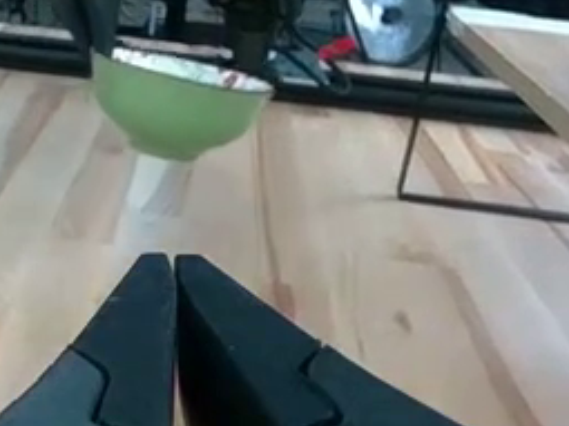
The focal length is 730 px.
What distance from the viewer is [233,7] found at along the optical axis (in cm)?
72.1

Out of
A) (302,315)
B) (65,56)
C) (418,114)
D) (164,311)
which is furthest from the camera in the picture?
(65,56)

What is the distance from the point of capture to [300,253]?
48.7 centimetres

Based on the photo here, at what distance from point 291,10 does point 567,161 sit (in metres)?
0.290

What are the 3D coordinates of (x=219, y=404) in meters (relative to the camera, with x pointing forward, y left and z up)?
(0.081, 0.007, -0.021)

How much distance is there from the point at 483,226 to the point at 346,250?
127 millimetres

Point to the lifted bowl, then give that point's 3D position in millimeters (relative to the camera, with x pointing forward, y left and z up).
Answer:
(181,101), at (406, 58, 63)

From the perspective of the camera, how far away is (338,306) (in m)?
0.442

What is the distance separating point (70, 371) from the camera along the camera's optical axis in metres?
0.068

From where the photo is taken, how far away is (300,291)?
1.472 feet

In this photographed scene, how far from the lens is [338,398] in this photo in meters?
0.068

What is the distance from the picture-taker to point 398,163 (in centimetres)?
65.8

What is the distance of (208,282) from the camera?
0.094 metres

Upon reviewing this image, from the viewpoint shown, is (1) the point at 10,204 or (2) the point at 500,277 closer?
(1) the point at 10,204

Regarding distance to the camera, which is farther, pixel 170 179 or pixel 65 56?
pixel 65 56

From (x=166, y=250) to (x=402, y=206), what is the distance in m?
0.205

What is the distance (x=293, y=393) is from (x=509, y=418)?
1.122 feet

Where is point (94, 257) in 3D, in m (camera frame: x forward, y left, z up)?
(0.435, 0.116, -0.028)
